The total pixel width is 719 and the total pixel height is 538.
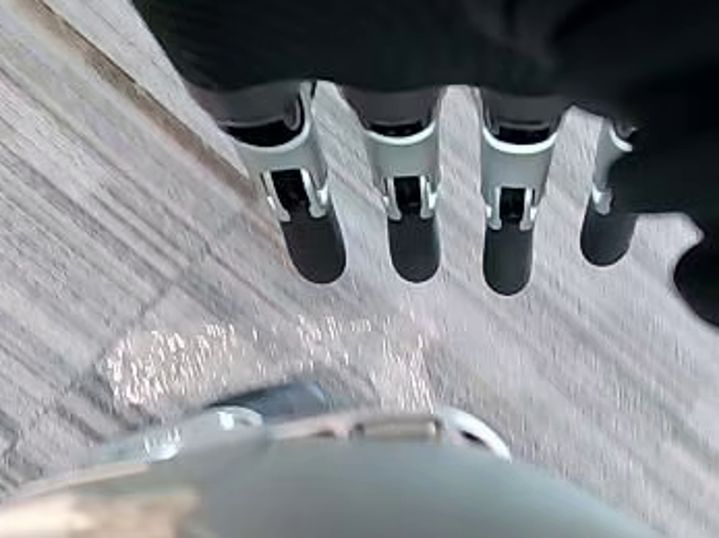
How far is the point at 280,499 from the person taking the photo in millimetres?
171

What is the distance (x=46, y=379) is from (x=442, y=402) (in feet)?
0.99

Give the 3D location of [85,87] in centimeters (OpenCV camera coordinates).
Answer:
(-20.5, -13.4, 53.9)

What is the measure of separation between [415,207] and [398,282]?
372mm

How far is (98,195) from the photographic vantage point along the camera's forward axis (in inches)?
20.71

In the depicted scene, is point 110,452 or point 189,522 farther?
point 110,452

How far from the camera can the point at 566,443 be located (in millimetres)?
521

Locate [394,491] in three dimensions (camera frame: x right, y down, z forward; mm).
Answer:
(9, 59, 159)

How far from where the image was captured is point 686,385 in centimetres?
53.9

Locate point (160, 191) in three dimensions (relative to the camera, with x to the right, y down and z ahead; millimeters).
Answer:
(-152, -57, 530)

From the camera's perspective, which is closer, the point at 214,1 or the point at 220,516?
the point at 214,1

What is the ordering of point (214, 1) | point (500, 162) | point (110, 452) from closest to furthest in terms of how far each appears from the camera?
point (214, 1), point (500, 162), point (110, 452)

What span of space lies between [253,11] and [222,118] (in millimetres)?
32

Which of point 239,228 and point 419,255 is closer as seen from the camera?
point 419,255

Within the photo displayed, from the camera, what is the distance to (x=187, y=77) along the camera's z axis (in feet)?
0.33

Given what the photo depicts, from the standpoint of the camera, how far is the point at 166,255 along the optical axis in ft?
1.72

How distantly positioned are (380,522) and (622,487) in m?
0.46

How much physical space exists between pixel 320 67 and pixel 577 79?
3.8 centimetres

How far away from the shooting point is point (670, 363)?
54.1 cm

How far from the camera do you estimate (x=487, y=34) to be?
0.260 feet

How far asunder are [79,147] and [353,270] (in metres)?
0.22

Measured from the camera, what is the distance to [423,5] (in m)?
0.08

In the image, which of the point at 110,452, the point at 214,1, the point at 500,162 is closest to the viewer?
the point at 214,1
